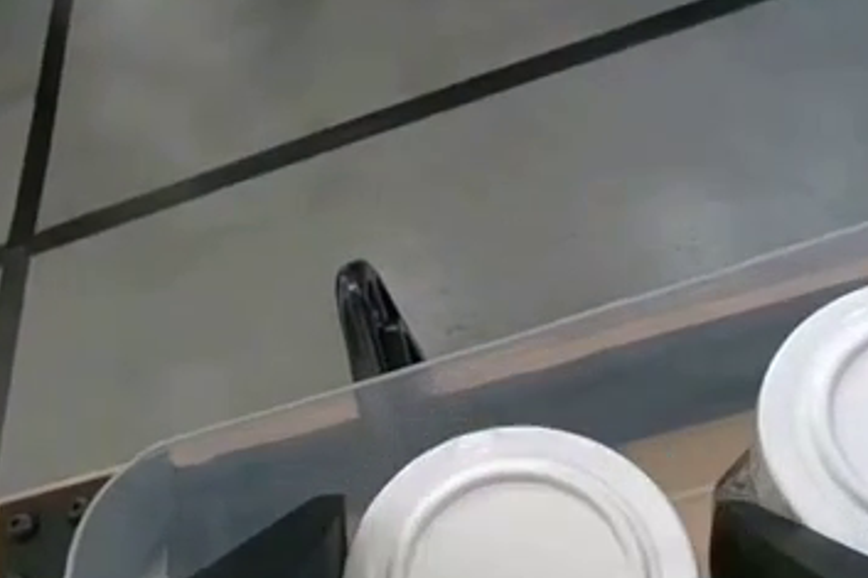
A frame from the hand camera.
Prompt: Tell me how far the end effector's fingertips are from the white lid located at [520, 576]. [millimeters] Reply in plain English.
Response: Measured from the fingertips, the white lid located at [520, 576] is 19 mm away.

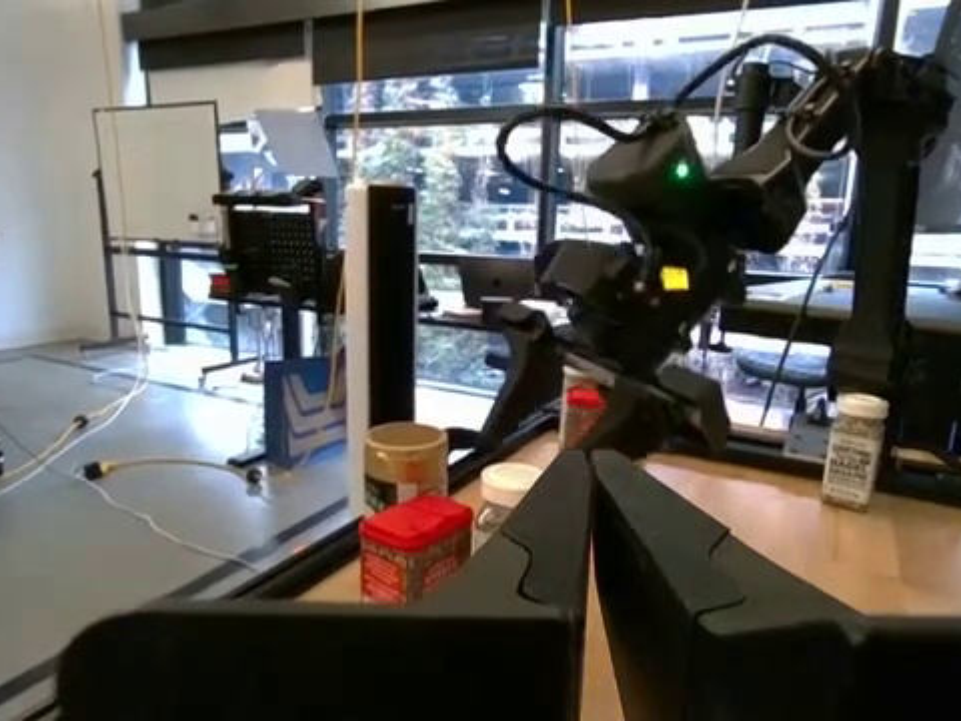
Prompt: Tell me how far the end effector's fingertips are from the white lid located at [509, 479]. [millimeters] Reply in plain English.
Response: Measured from the fingertips, the white lid located at [509, 479] is 291 mm away.

